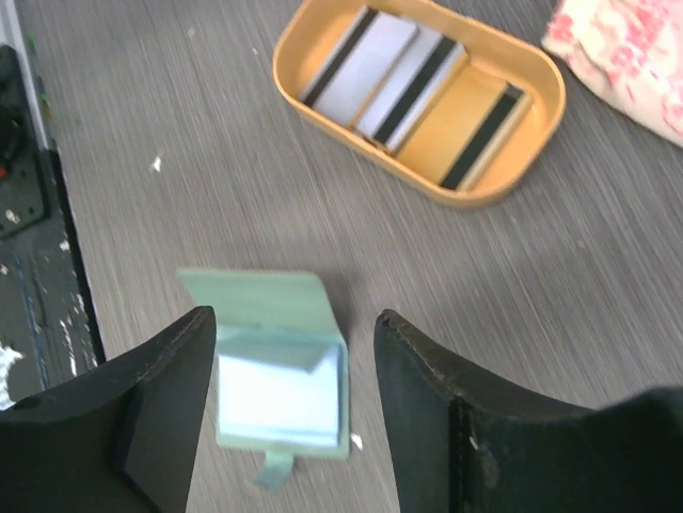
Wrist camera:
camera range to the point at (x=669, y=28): 29cm
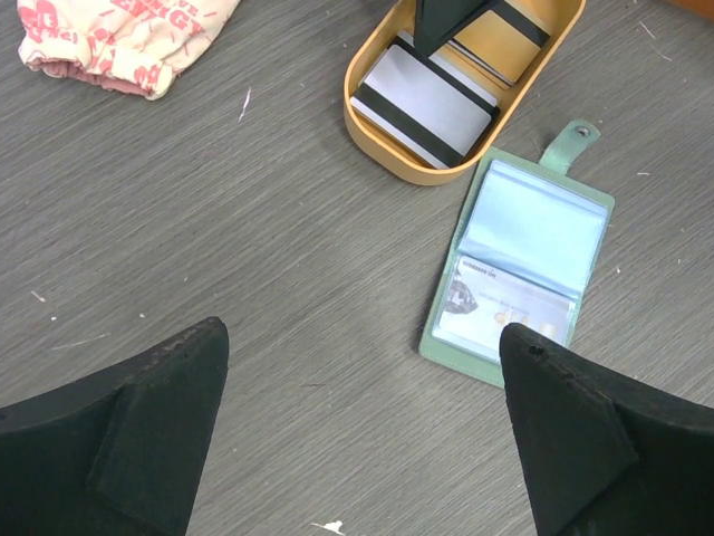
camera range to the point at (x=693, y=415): 7cm
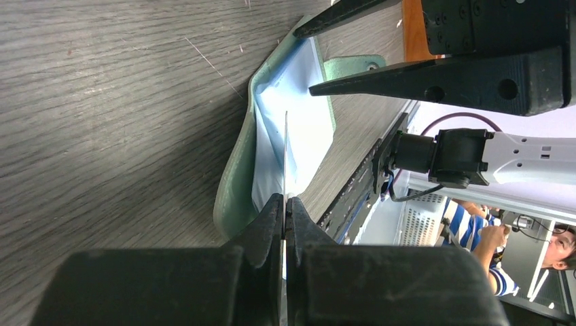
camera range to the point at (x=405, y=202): 89cm
